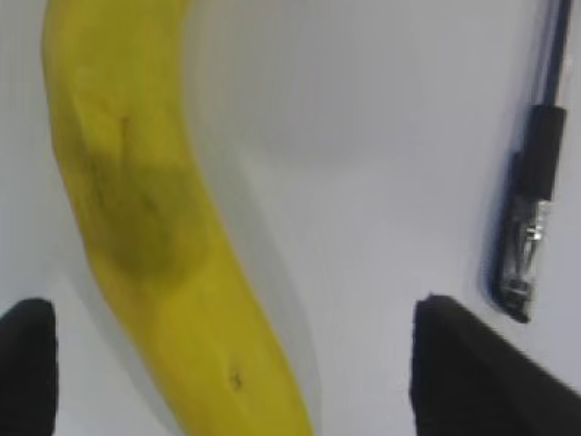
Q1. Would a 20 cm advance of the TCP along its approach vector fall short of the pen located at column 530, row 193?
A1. No.

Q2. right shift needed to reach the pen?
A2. Yes.

